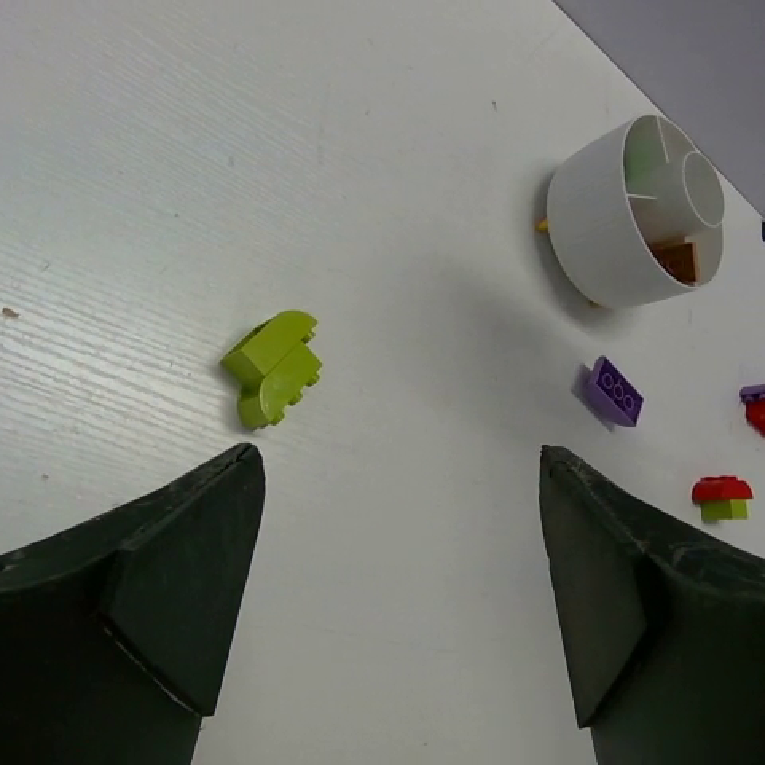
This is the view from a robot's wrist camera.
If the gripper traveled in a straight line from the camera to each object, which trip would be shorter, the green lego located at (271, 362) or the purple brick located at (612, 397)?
the green lego
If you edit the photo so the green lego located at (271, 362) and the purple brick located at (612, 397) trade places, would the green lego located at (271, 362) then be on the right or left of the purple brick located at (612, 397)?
right
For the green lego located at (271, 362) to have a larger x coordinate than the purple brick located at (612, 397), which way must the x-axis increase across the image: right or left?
left
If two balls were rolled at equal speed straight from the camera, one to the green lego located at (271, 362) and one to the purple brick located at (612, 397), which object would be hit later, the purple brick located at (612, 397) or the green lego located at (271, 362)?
the purple brick
